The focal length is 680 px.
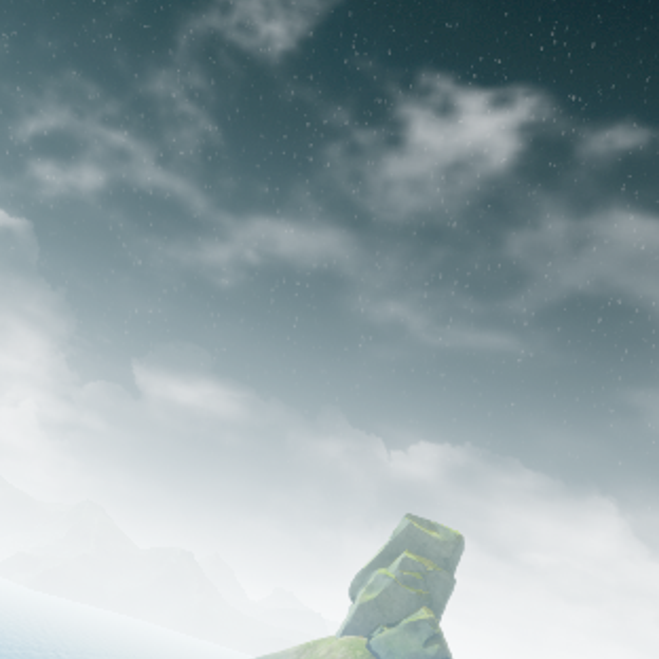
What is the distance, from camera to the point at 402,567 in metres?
71.8

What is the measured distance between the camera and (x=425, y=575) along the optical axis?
235 ft

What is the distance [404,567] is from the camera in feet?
236

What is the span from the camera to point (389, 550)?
74220 mm

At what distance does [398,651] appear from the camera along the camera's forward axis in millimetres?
63966

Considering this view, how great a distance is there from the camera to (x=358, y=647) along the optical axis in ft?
212

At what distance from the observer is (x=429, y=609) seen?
70076 millimetres

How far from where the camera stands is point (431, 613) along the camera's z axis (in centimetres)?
6907
